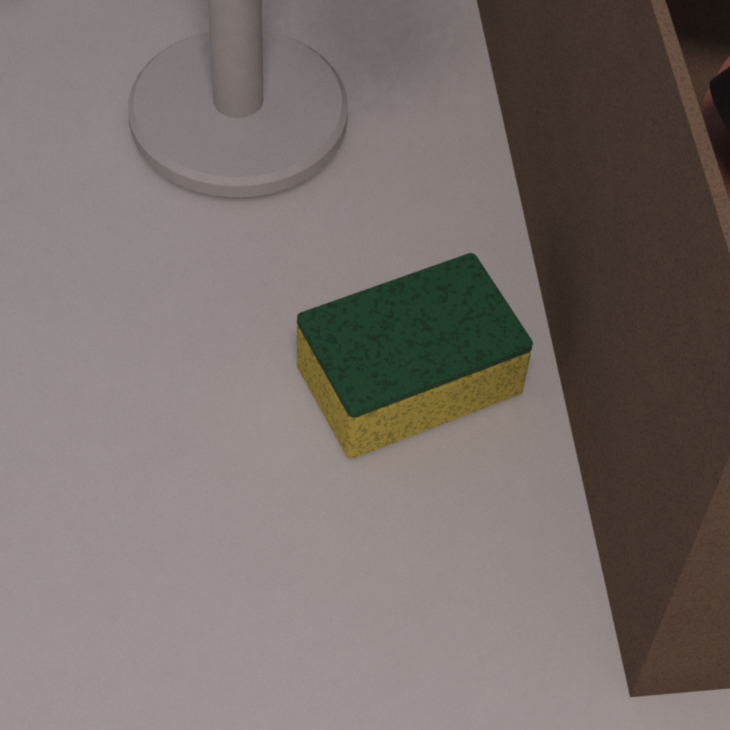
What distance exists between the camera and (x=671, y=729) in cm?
62.0

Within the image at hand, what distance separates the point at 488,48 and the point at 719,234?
0.375 meters

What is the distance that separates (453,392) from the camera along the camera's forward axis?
0.678 m

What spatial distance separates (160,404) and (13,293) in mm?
92

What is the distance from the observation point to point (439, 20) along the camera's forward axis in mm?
846

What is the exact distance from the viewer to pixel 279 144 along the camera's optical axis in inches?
30.36

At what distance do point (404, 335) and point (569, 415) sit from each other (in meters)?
0.083

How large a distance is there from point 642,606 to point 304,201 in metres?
0.274

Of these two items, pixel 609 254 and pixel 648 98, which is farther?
pixel 609 254

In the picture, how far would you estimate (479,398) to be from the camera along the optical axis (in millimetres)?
692

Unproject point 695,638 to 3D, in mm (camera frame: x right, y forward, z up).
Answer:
(121, 589, -100)

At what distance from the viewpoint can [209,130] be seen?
2.542 ft

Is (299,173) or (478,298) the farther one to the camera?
(299,173)

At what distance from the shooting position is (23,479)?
673mm

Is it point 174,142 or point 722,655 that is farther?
point 174,142

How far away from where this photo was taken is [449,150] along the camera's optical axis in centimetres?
79.2

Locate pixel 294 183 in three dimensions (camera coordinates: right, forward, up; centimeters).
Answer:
(-3.4, 77.0, 8.7)
